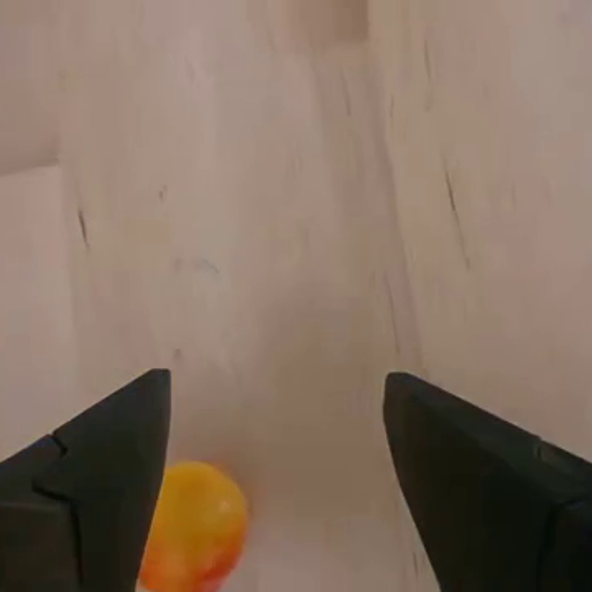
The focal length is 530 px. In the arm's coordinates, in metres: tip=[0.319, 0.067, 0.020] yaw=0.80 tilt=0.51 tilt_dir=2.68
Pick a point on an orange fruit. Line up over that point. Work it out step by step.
Orange fruit: pixel (193, 525)
Going straight down, the gripper lands at: (296, 384)
Error right in the picture ≈ -0.022 m
Error up in the picture ≈ -0.030 m
Picture right, in the arm's axes = (cos(yaw), sin(yaw)) = (cos(0.80), sin(0.80)) = (0.697, 0.717)
Picture up, in the arm's axes = (-sin(yaw), cos(yaw)) = (-0.717, 0.697)
Move = error right * picture right + error up * picture up = -0.022 * (0.697, 0.717) + (-0.030) * (-0.717, 0.697) = (0.006, -0.037) m
New position = tip + move = (0.319, 0.067) + (0.006, -0.037) = (0.325, 0.030) m
Length of the move = sqrt(0.006^2 + (-0.037)^2) = 0.037 m
Already lined up (within 0.02 m)? 0.037 >= 0.02, so no
